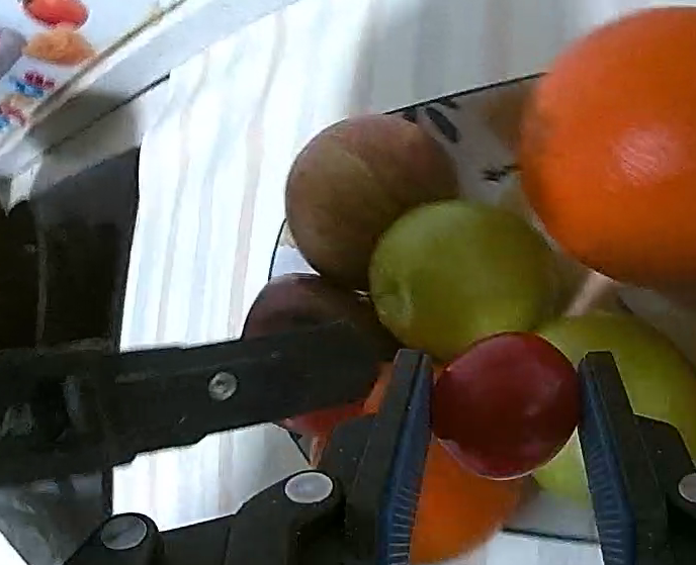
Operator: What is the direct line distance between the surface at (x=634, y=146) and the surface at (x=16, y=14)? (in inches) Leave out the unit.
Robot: 18.8
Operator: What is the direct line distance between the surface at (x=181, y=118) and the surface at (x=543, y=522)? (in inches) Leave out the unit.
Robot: 14.5
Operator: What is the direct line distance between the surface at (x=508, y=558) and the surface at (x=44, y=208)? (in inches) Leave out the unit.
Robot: 23.2
